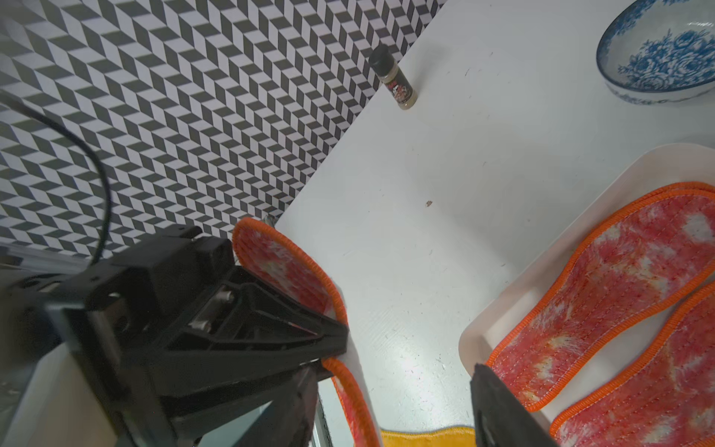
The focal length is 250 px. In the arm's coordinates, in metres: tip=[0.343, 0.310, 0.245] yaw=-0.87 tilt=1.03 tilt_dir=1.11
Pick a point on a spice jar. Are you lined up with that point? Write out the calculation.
Spice jar: pixel (383, 64)
Where the gripper would land, going straight down: (496, 367)
Gap right in the image ≈ -0.076 m
Gap up in the image ≈ 0.420 m
Image right, in the arm's axes = (cos(yaw), sin(yaw)) = (cos(-0.87), sin(-0.87)) = (0.645, -0.764)
Image up, in the arm's axes = (-sin(yaw), cos(yaw)) = (0.764, 0.645)
Move = gap right × image right + gap up × image up = -0.076 × (0.645, -0.764) + 0.420 × (0.764, 0.645) = (0.272, 0.329) m
Goal = tip + move = (0.343, 0.310) + (0.272, 0.329) = (0.615, 0.639) m
Distance to move = √(0.272² + 0.329²) = 0.427 m
Lined up (within 0.02 m)? 0.427 ≥ 0.02, so no
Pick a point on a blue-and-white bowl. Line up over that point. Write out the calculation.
Blue-and-white bowl: pixel (656, 45)
Where the gripper would land, going straight down: (496, 367)
Gap right in the image ≈ 0.218 m
Gap up in the image ≈ 0.290 m
Image right, in the arm's axes = (cos(yaw), sin(yaw)) = (cos(-0.87), sin(-0.87)) = (0.645, -0.764)
Image up, in the arm's axes = (-sin(yaw), cos(yaw)) = (0.764, 0.645)
Move = gap right × image right + gap up × image up = 0.218 × (0.645, -0.764) + 0.290 × (0.764, 0.645) = (0.362, 0.020) m
Goal = tip + move = (0.343, 0.310) + (0.362, 0.020) = (0.705, 0.330) m
Distance to move = √(0.362² + 0.020²) = 0.363 m
Lined up before the move (within 0.02 m)? 0.363 ≥ 0.02, so no
